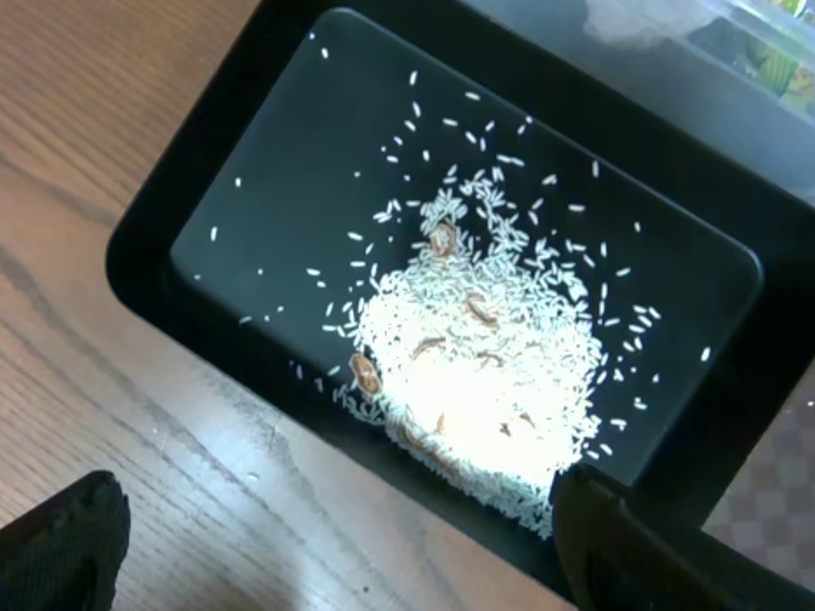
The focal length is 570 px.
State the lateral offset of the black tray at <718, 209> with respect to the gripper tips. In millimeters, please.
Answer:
From here, 175 mm right.
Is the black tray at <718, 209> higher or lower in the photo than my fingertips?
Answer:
In the photo, the black tray at <718, 209> appears higher than the fingertips.
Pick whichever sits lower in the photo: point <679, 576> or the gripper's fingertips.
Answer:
Point <679, 576> is lower in the photo.
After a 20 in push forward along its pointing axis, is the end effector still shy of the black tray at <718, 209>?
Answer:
No.
